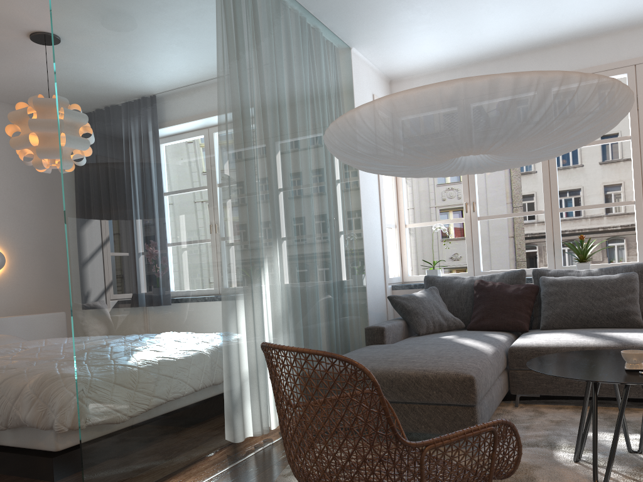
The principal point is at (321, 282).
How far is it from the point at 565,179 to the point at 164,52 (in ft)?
195

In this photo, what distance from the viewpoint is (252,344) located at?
3.03 m

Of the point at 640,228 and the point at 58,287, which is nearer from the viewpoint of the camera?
the point at 640,228

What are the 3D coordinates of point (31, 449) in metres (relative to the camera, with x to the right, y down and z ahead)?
(-1.52, 0.88, 2.92)

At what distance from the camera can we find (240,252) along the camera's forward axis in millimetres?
2972

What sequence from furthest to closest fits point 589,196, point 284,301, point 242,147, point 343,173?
1. point 589,196
2. point 343,173
3. point 284,301
4. point 242,147

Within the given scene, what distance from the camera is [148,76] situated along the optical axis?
7.94 feet

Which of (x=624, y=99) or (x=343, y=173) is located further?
(x=343, y=173)

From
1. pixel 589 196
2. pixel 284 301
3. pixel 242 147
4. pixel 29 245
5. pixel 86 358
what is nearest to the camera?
pixel 86 358

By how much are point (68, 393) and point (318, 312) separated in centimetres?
165

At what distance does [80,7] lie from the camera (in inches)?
83.1

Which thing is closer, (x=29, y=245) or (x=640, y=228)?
(x=640, y=228)

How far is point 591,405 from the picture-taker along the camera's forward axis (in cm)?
252

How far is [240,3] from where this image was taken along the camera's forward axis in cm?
311

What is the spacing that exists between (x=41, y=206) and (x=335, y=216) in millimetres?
3328

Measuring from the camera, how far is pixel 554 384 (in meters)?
3.42

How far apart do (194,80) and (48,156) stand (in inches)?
67.5

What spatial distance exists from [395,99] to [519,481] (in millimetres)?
1660

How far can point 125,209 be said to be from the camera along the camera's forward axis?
2.26 m

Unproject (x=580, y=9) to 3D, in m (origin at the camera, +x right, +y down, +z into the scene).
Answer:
(1.92, -2.03, 4.12)

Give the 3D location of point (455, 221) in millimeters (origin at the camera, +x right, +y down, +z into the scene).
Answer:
(1251, -574, 5183)

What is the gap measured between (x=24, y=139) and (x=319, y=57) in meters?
2.11

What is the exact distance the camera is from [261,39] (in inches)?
130
